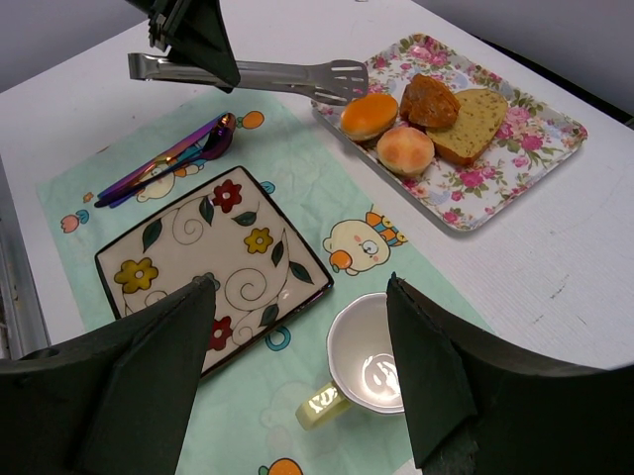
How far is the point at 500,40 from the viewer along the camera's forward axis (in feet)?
1.89

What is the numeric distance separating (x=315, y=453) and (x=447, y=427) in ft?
0.96

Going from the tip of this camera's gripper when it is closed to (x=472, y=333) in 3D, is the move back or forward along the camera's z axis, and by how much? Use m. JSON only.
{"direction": "back", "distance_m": 0.058}

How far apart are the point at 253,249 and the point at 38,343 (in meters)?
0.27

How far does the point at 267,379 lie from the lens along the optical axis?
1.236 feet

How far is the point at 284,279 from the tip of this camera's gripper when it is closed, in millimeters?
268

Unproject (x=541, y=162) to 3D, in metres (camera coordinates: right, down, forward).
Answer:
(0.261, -0.094, 0.447)

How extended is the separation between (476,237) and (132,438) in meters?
0.40

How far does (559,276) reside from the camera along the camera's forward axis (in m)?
0.39

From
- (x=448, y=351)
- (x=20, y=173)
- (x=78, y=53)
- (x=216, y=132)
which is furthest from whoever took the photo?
(x=78, y=53)

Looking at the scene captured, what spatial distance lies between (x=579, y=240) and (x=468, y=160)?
0.469 feet

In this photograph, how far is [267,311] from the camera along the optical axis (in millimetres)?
396

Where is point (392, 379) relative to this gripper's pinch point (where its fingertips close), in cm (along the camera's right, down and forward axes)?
(7.3, 10.5, 19.4)

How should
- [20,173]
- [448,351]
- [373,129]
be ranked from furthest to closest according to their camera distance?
[20,173]
[373,129]
[448,351]

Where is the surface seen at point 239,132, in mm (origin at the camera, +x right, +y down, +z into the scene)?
(-111, -158, 548)

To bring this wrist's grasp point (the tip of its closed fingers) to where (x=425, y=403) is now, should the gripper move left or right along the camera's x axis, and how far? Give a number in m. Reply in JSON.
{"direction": "right", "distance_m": 0.035}

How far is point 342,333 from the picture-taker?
0.29 metres

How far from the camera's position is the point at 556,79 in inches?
20.84

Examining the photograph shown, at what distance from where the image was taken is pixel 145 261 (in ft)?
1.48

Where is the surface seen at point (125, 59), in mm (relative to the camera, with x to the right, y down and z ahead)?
(-342, -327, 683)

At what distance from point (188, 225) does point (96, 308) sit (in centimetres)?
14.0

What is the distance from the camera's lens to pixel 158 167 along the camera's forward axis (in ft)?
1.75

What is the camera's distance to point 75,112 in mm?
629

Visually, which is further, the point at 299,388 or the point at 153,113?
the point at 153,113

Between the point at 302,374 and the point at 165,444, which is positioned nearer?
the point at 165,444

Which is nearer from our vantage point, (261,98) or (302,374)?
(302,374)

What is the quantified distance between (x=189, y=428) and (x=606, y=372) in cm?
39.2
